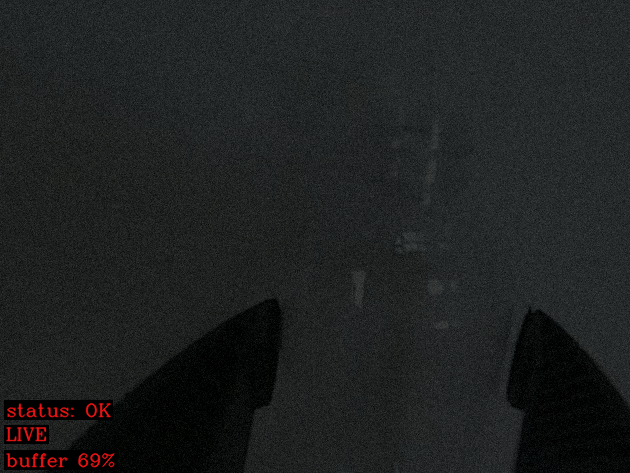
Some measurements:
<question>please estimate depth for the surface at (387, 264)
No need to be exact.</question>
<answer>14 cm</answer>
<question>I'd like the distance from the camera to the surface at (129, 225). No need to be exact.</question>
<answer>14 cm</answer>
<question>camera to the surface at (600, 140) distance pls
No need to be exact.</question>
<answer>15 cm</answer>
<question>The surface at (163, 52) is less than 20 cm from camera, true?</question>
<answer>yes</answer>
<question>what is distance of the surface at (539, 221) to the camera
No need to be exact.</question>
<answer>15 cm</answer>
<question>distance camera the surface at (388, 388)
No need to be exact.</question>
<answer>15 cm</answer>
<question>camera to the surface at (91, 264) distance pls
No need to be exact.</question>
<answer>14 cm</answer>
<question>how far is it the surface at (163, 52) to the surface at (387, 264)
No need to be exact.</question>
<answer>6 cm</answer>
